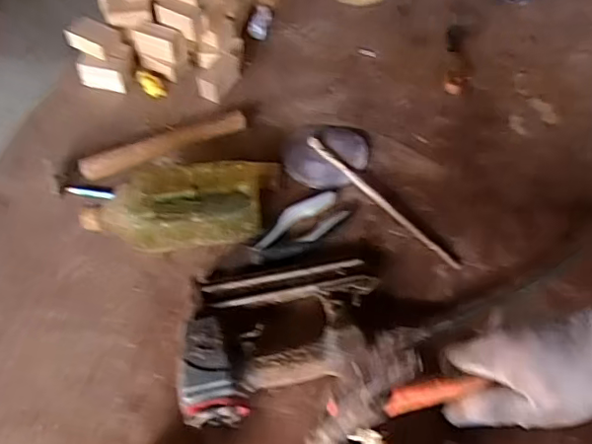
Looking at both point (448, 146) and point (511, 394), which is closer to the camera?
point (511, 394)

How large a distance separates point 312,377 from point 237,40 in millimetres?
555

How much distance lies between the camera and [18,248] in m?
0.69

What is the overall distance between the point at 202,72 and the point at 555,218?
0.56 meters

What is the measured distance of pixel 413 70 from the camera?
88.9 centimetres

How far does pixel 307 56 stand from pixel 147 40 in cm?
25.1

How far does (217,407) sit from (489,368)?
0.26 meters

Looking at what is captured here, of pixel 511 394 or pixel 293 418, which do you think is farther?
pixel 293 418

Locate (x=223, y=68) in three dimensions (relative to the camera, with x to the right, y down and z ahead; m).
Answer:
(-0.110, -0.233, 0.850)

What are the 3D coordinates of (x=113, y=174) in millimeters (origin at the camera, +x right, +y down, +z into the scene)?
(-242, -64, 748)

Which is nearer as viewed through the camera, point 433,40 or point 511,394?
point 511,394

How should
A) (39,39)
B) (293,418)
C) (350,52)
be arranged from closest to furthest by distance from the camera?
(293,418)
(350,52)
(39,39)

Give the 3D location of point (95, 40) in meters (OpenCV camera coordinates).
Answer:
(-0.290, -0.262, 0.814)

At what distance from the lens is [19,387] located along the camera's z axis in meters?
0.60

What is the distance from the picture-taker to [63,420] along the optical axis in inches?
22.85

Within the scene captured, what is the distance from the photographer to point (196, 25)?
0.84 meters

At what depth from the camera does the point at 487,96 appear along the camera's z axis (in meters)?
0.84

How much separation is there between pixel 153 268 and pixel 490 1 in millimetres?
735

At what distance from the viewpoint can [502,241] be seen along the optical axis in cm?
70.5

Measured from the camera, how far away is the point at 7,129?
6.050 ft

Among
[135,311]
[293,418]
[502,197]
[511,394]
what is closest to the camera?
[511,394]

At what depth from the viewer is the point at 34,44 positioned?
204.0 centimetres
